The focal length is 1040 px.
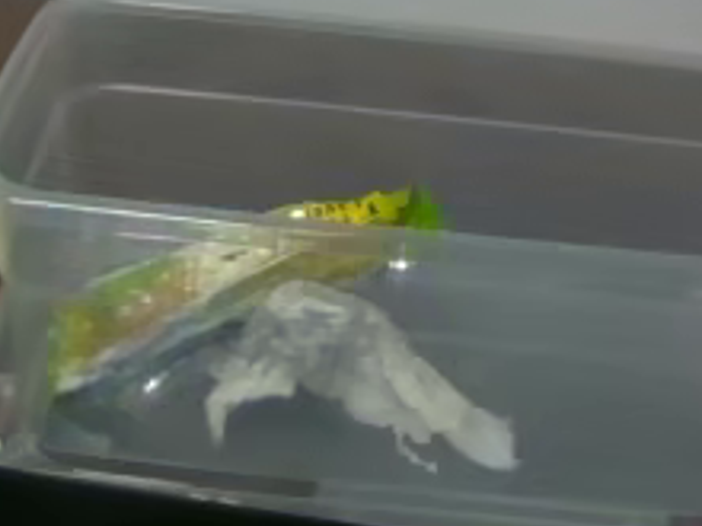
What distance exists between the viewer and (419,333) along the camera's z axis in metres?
0.294

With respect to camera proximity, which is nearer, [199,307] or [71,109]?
[199,307]

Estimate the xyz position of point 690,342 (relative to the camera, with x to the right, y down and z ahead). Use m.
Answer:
(0.090, 0.021, 0.292)

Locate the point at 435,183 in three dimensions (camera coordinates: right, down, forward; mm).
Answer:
(30, -30, 386)

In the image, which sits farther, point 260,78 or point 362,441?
point 260,78

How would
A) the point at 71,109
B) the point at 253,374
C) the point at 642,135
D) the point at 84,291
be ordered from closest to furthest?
the point at 84,291
the point at 253,374
the point at 71,109
the point at 642,135

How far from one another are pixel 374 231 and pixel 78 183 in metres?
0.142

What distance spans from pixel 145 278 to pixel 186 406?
0.051 meters

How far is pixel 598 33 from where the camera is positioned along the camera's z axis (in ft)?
1.988

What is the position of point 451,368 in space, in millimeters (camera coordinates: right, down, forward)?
(27, 29, 300)

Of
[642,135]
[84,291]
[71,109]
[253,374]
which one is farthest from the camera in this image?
[642,135]

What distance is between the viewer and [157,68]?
0.353 meters

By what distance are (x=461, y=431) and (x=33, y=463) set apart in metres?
0.126

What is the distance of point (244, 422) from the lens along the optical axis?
1.034ft

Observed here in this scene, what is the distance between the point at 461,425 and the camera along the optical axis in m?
0.309

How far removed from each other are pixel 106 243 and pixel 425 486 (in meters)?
0.123

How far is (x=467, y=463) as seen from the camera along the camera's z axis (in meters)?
0.318

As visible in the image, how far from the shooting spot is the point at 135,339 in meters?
0.298

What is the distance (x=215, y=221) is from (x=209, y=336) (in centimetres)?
5.3

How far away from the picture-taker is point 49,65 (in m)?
0.314

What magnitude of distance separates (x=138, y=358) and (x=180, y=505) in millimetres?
61

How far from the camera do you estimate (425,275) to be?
277 mm
